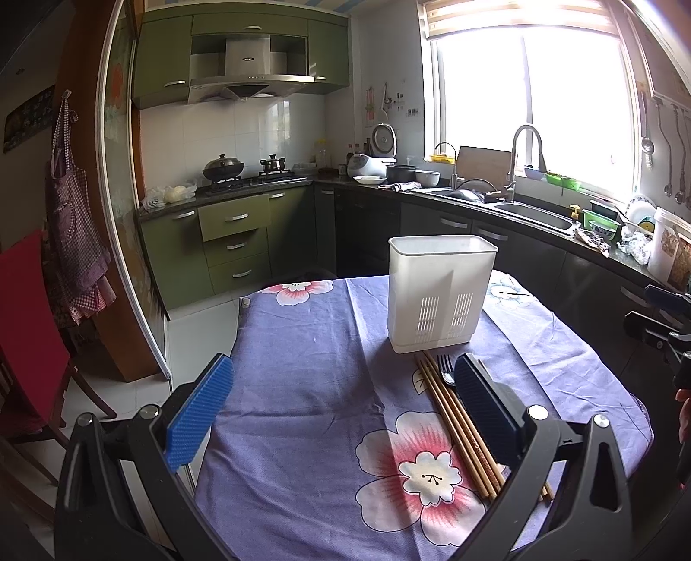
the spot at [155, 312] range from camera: 1.33 metres
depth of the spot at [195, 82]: 1.17 metres
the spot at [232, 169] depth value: 1.67 metres
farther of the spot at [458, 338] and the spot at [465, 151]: the spot at [465, 151]
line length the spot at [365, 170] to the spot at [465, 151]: 0.66 metres
